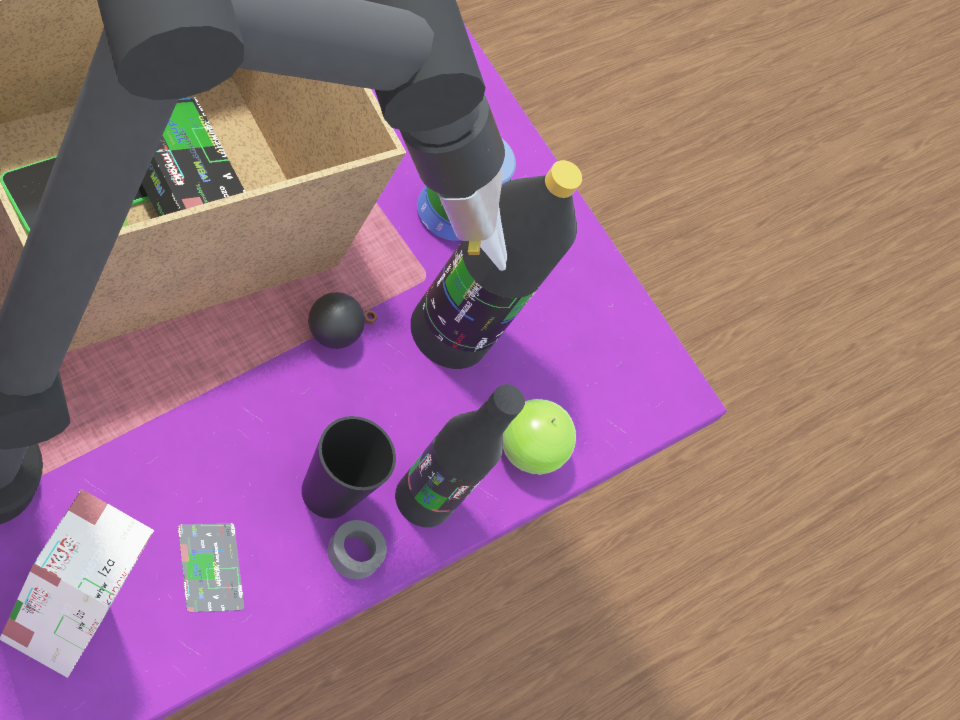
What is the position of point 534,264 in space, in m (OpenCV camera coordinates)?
(0.051, -0.089, 1.799)

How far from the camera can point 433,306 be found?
75.88 inches

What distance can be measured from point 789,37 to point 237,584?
1962mm

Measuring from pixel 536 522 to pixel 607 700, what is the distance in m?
0.275

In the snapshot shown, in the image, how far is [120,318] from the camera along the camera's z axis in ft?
5.983

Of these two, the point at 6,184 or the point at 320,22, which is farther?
the point at 6,184

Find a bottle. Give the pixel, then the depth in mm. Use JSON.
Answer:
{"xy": [487, 292], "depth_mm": 1851}

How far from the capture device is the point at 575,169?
5.746 feet

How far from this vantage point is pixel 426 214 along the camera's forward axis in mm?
2033

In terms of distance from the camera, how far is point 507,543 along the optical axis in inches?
107.94

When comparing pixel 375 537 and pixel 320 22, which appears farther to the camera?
pixel 375 537

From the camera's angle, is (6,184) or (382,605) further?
(382,605)

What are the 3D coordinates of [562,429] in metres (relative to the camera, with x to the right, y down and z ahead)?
(0.082, 0.069, 1.913)

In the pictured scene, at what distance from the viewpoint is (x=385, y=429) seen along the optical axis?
6.300 ft

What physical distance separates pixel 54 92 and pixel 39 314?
54.5 cm

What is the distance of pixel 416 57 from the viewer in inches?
53.69

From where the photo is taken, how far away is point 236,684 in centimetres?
250.2

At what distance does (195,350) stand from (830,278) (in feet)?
5.148
